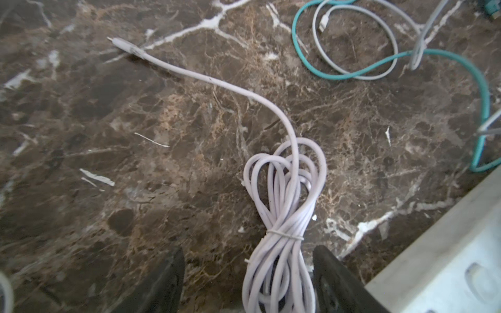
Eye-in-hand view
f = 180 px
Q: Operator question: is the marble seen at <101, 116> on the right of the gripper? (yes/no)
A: No.
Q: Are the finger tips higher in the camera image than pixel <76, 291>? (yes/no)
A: Yes.
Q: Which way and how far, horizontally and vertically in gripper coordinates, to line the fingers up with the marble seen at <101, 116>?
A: Left by 4.3 inches and up by 2.1 inches.
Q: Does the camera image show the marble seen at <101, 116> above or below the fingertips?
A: Above.
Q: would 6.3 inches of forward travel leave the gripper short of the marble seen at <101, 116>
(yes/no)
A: No.
